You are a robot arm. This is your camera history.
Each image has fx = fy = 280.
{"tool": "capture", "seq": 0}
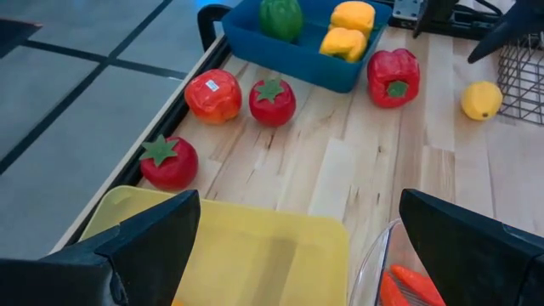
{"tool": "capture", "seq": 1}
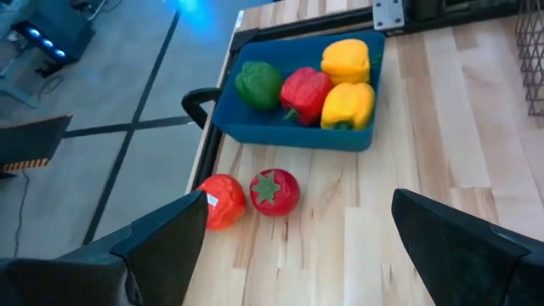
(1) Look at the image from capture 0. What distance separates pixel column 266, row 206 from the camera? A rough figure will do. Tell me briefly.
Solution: 35 cm or so.
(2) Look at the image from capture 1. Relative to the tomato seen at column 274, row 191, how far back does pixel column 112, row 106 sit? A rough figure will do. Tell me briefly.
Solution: Roughly 185 cm farther from the camera.
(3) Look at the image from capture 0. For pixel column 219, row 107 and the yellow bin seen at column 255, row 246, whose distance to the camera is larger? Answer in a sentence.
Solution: My answer is pixel column 219, row 107.
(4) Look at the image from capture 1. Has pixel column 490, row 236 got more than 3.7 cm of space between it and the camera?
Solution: yes
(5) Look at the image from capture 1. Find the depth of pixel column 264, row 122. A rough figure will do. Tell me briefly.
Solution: Depth: 49 cm.
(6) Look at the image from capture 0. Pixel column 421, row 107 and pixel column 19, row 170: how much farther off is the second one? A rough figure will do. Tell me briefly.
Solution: Roughly 94 cm farther from the camera.
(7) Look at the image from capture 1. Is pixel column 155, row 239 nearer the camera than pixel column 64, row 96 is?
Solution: yes
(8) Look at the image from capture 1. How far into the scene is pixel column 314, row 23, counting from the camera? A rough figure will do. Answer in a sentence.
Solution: The camera is 56 cm from pixel column 314, row 23.
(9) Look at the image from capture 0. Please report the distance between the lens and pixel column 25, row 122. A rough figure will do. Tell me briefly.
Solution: About 155 cm.
